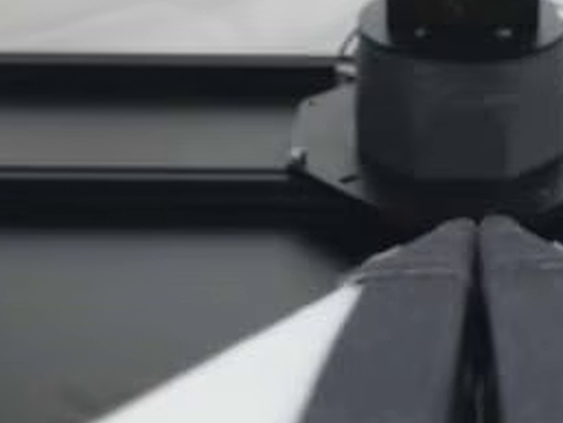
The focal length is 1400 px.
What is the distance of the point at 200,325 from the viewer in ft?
2.141

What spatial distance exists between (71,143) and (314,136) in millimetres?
137

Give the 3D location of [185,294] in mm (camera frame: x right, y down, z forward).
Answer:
(-45, 39, 674)

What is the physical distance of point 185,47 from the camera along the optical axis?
3.093 ft

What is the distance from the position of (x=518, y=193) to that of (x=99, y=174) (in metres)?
0.217

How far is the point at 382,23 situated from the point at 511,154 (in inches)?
3.81

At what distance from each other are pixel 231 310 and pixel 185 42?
1.054 feet

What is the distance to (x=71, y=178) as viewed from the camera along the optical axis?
0.742 metres

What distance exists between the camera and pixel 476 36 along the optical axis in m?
0.698

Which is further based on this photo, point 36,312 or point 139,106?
point 139,106

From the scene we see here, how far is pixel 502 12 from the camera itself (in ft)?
2.241

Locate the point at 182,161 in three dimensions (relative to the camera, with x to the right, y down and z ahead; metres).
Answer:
(-0.052, -0.027, 0.771)

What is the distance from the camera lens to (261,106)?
0.823 metres

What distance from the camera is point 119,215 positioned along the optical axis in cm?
74.3

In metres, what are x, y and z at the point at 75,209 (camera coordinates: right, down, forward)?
(-0.105, -0.001, 0.749)

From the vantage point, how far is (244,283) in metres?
0.679

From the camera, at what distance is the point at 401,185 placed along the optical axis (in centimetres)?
70.6

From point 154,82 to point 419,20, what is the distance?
209 mm
